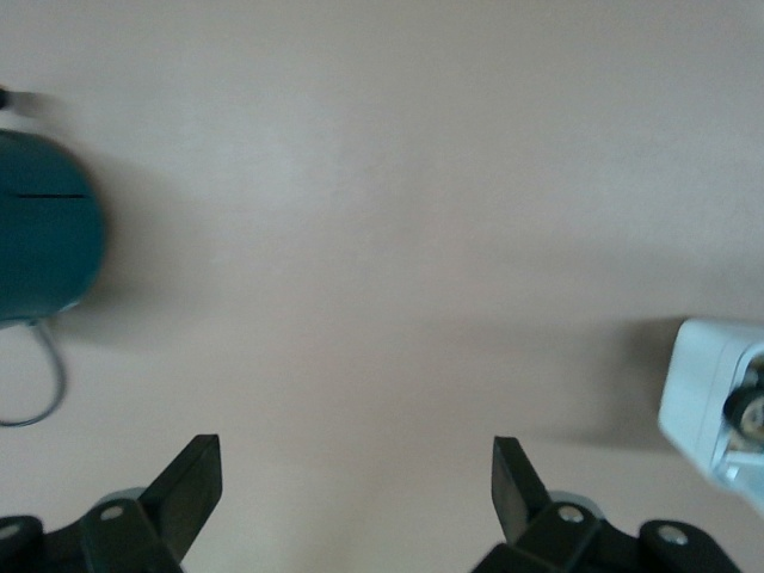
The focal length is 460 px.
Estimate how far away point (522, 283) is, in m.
0.538
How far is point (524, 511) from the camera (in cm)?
11.6
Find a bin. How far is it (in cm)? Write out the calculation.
Position in the image: (706, 388)
Edges: (710, 320), (710, 481)
Apparent size = 481 − 320 = 161 px
Real size ≈ 16.3 cm
Depth = focal length × real size / apparent size = 460 × 16.3 / 161 = 46.6 cm
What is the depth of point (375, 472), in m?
0.600
